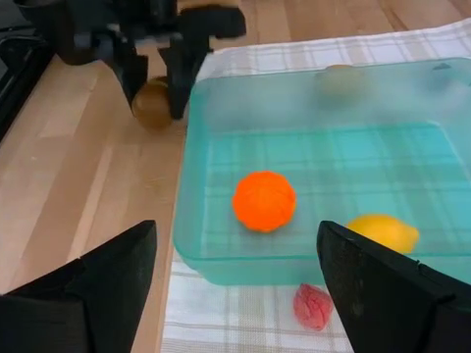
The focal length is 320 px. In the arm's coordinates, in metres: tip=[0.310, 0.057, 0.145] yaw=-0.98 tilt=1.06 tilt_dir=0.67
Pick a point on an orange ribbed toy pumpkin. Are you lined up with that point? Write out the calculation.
Orange ribbed toy pumpkin: at (264, 197)
Going straight down, the gripper lands at: (254, 342)
Gap right in the picture ~ 0.018 m
Gap up in the picture ~ 0.096 m
Picture right, in the arm's axes = (cos(yaw), sin(yaw)) = (cos(-0.98), sin(-0.98)) = (0.557, -0.830)
Picture up, in the arm's axes = (-sin(yaw), cos(yaw)) = (0.830, 0.557)
Move = gap right * picture right + gap up * picture up = 0.018 * (0.557, -0.830) + 0.096 * (0.830, 0.557) = (0.090, 0.039) m
New position = tip + move = (0.310, 0.057) + (0.090, 0.039) = (0.400, 0.096) m
Length of the move = sqrt(0.090**2 + 0.039**2) = 0.098 m
Lined up (within 0.02 m)? 0.098 >= 0.02, so no
